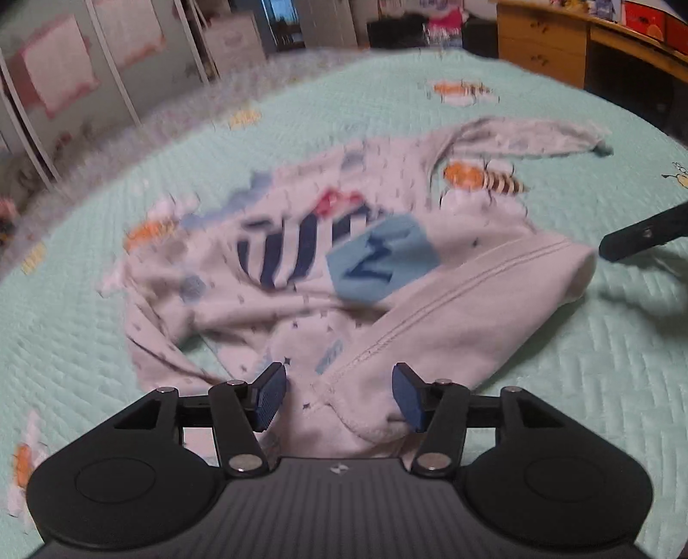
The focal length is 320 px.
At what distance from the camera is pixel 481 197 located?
275 millimetres

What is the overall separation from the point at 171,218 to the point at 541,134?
1.702 ft

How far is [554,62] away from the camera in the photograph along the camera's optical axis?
31.59 inches

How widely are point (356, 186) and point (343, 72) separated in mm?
604

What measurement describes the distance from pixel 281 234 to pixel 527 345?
0.200 meters

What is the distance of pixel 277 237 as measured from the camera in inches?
9.91

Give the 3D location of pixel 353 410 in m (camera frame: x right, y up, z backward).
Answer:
(0.007, -0.054, -0.142)

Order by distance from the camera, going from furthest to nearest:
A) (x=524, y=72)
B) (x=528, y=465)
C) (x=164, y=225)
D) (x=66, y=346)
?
(x=524, y=72) > (x=164, y=225) > (x=66, y=346) > (x=528, y=465)

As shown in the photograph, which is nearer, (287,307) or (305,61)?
(287,307)

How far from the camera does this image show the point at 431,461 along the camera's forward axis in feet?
0.200

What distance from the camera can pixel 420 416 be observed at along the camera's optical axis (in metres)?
0.103

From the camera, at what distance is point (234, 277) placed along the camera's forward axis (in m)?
0.239

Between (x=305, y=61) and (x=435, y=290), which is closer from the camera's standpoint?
(x=435, y=290)

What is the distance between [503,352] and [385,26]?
6.085 ft

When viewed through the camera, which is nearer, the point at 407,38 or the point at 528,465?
the point at 528,465

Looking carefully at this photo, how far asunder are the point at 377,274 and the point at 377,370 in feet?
0.211

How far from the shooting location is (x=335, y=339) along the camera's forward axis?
7.00 inches

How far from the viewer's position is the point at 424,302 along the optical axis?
16.1cm

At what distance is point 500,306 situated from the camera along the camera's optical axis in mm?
152

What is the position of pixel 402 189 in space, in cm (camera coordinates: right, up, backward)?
(6.3, 10.0, -29.8)

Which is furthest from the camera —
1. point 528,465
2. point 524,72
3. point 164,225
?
point 524,72

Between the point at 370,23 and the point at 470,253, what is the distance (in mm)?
1786

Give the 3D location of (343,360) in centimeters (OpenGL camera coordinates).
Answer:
(0.3, -3.5, -16.1)
